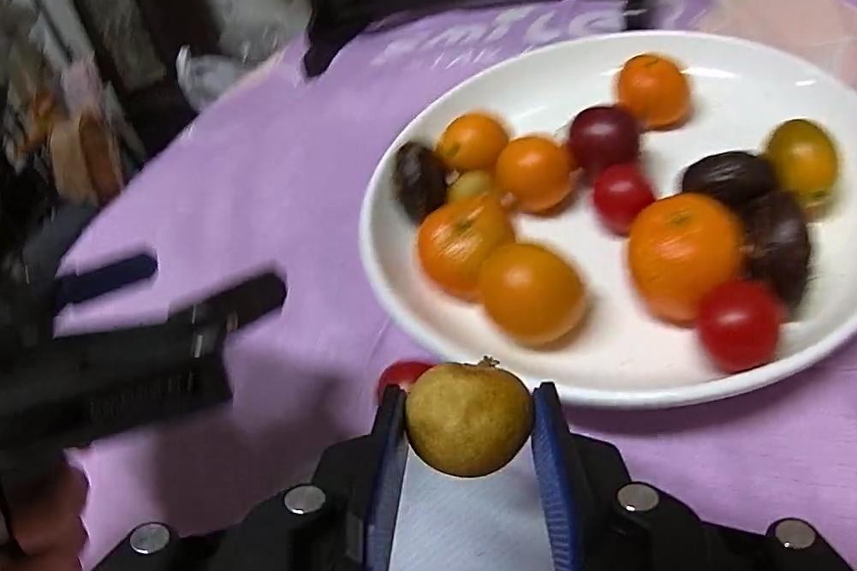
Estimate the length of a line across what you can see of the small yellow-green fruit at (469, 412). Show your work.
Real span ≈ 2.5 cm
Endpoints: (469, 365), (469, 478)
Span in pixels = 478 - 365 = 113 px
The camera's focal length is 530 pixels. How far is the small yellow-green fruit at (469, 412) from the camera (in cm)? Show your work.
Distance from the camera = focal length * real span / span in pixels = 530 * 2.5 / 113 = 11.7 cm
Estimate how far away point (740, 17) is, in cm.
33.0
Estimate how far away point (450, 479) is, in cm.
18.0
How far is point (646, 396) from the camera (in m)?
0.141
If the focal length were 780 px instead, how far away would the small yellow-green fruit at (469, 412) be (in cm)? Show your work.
Distance from the camera = focal length * real span / span in pixels = 780 * 2.5 / 113 = 17.3 cm
